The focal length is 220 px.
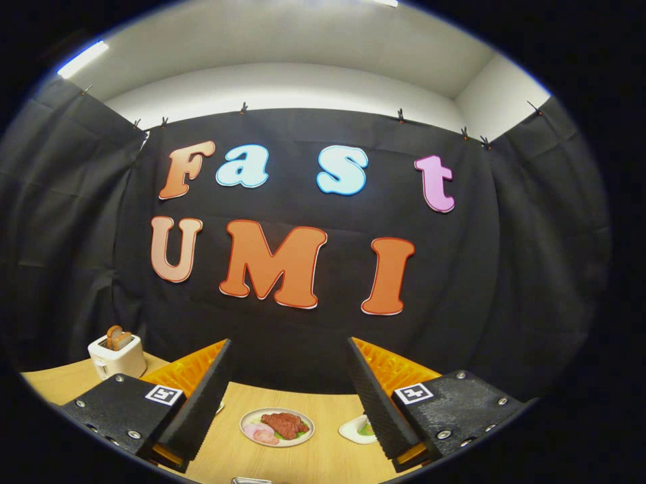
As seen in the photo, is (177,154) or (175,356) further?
(177,154)

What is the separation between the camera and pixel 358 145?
2.648 ft

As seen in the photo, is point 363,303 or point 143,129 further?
point 143,129

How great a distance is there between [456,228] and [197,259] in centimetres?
102.8

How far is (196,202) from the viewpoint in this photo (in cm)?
76.9

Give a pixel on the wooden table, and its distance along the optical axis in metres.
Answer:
(327, 407), 0.516 metres

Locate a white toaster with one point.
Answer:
(116, 353)

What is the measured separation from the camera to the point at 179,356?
68.8cm

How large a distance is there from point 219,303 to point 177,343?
0.334 m

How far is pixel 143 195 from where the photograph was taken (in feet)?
2.508

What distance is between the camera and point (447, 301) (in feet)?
2.434

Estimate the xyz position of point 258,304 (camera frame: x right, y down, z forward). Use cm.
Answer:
(-22.1, 25.4, 72.1)

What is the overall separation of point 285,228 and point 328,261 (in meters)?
0.197

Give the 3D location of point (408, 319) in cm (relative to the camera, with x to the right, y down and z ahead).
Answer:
(32.7, 32.1, 72.9)

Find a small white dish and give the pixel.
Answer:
(355, 425)

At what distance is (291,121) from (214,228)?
61.8 cm

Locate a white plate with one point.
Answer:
(277,427)

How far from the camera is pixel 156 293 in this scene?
0.729 meters

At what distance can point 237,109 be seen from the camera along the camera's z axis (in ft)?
3.001

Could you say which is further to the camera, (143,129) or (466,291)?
(143,129)

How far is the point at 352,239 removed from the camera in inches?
29.69
